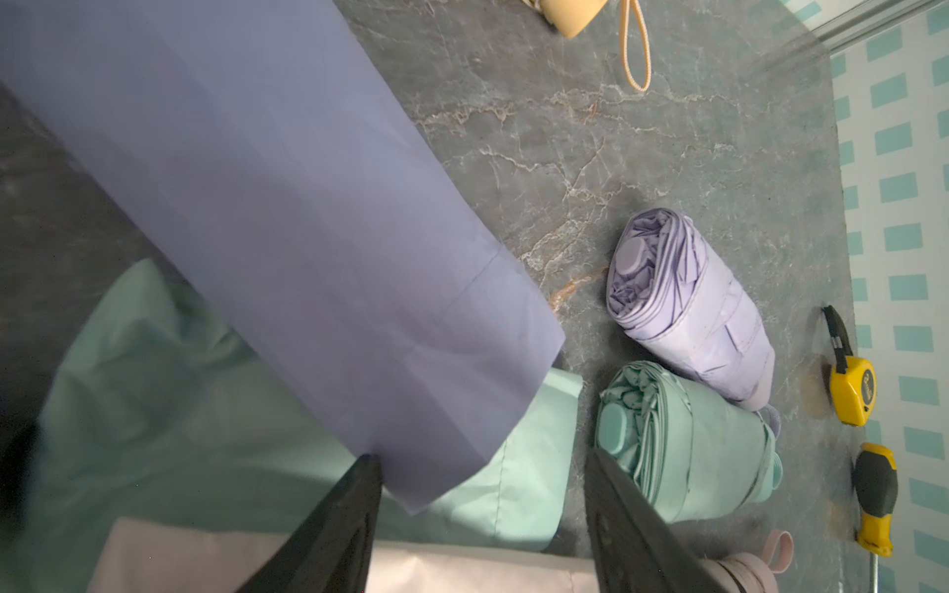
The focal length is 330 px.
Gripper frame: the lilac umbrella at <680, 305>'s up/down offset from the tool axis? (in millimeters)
4 up

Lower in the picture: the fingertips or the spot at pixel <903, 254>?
the fingertips

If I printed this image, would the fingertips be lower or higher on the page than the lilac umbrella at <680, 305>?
lower

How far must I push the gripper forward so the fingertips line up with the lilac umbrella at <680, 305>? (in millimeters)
86

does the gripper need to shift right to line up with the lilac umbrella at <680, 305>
yes

